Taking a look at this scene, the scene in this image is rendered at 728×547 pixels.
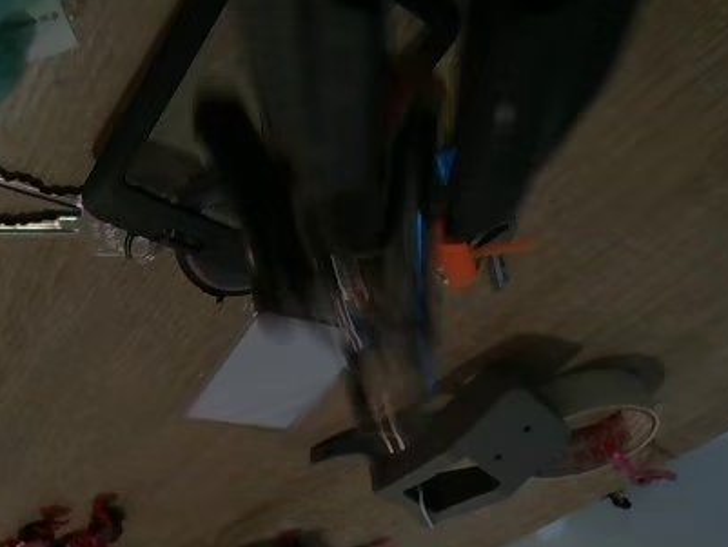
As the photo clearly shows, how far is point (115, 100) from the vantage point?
0.677 ft

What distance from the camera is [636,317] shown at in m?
0.378

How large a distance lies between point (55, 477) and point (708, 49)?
1.170ft

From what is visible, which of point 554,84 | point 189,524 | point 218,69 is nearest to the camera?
point 554,84

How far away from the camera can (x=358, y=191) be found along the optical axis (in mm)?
85

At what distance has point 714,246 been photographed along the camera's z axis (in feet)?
1.125

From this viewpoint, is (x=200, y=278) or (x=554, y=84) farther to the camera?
(x=200, y=278)

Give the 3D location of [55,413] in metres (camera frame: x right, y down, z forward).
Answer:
(-0.143, 0.065, 0.326)

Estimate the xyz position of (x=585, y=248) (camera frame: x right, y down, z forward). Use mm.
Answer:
(97, -11, 323)

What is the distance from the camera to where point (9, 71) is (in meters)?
0.162

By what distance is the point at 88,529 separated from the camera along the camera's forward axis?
42.6 cm

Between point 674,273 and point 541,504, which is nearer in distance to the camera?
point 674,273

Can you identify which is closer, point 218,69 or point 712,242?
point 218,69

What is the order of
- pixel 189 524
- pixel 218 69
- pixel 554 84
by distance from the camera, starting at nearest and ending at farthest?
pixel 554 84
pixel 218 69
pixel 189 524

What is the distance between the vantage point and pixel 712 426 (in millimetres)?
524

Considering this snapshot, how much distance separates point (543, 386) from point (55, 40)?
1.024ft

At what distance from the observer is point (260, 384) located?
0.341 metres

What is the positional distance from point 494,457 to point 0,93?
28.7 cm

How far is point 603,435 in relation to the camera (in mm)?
459

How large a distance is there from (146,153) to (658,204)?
211mm

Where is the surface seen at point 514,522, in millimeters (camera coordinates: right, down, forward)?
(125, 207, 590)

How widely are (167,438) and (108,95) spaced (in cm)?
21.2

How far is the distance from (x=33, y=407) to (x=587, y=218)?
0.257m
